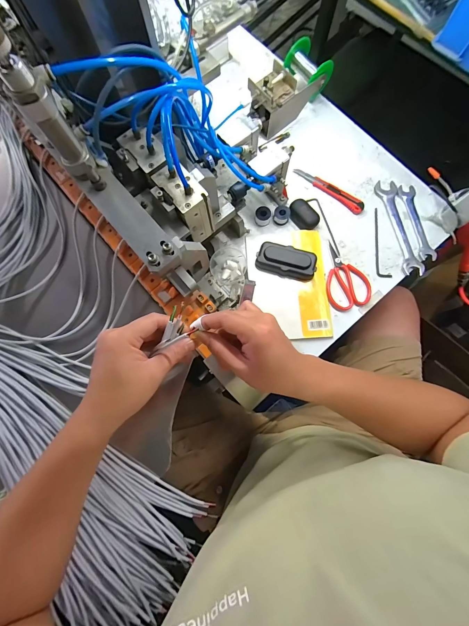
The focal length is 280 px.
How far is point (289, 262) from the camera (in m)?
0.490
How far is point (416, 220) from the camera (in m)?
0.527
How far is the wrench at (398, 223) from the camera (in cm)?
52.8
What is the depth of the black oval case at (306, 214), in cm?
52.7
